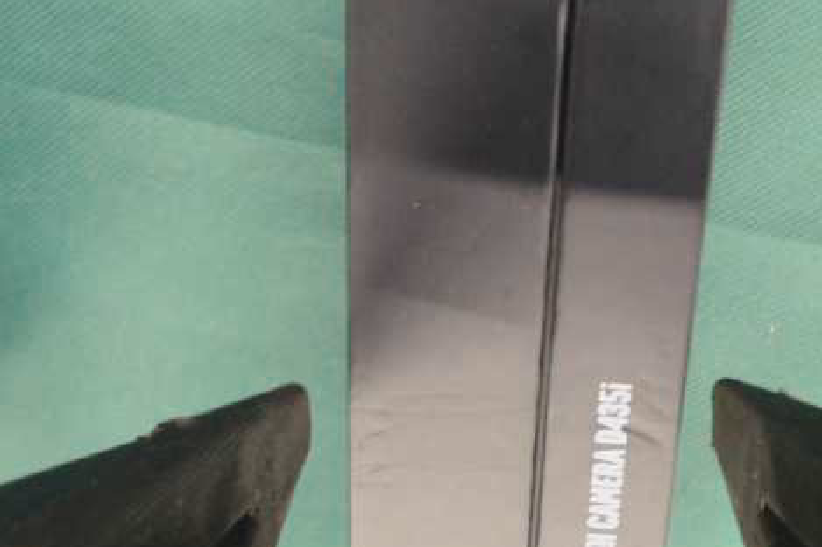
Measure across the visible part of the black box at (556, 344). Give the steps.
True span: about 5.1 cm
Endpoints: (351, 344), (689, 344)
Span in pixels = 689 - 351 = 338 px
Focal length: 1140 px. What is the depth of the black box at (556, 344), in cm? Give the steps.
Depth = focal length * true span / span in pixels = 1140 * 5.1 / 338 = 17.2 cm
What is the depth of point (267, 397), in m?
0.156
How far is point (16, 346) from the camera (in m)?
0.282
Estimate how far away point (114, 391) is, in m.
0.284
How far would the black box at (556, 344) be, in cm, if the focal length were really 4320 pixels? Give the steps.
Depth = focal length * true span / span in pixels = 4320 * 5.1 / 338 = 65.2 cm
